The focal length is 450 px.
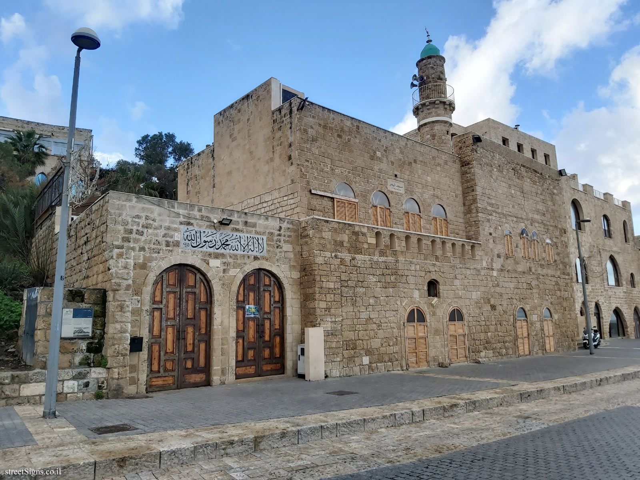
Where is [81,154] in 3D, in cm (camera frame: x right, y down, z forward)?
(-669, -240, 1259)

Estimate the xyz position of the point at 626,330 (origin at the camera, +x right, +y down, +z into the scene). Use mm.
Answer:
(20518, 6044, 30016)

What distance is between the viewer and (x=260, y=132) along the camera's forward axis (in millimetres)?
14625

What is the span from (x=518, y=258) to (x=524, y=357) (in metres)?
3.95

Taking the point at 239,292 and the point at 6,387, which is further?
the point at 239,292

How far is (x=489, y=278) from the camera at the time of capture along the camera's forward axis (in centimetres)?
1669

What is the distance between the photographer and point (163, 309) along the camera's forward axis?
943 centimetres

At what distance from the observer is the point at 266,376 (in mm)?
10891

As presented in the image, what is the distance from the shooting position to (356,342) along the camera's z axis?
1195 cm

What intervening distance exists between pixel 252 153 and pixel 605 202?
27161mm

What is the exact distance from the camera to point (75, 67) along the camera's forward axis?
279 inches

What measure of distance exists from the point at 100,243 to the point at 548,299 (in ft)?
58.5

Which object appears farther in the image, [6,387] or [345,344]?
[345,344]

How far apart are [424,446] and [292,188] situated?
346 inches

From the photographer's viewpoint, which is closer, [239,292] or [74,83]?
[74,83]

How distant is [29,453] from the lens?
174 inches

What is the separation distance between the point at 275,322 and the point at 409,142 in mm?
8483

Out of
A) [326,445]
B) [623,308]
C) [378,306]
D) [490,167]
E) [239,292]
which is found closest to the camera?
[326,445]

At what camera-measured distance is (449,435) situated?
6062mm

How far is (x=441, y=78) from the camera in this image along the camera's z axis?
19.9 meters

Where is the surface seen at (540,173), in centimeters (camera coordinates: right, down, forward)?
(1035, -312, 2102)

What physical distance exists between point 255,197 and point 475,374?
8409mm

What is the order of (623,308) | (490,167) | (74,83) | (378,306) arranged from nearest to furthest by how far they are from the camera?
(74,83) < (378,306) < (490,167) < (623,308)
